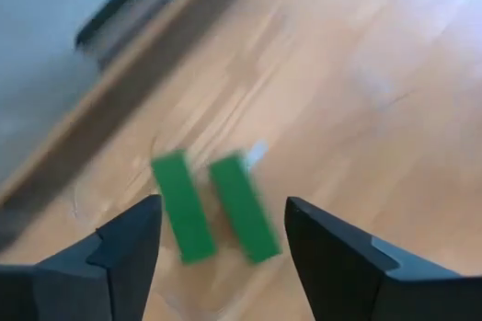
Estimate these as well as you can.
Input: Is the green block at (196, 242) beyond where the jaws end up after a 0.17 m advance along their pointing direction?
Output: No
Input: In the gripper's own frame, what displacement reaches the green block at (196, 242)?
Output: Using the gripper's own axes, the move from the fingertips to the green block at (196, 242) is 11 mm left, 68 mm down and 74 mm forward.
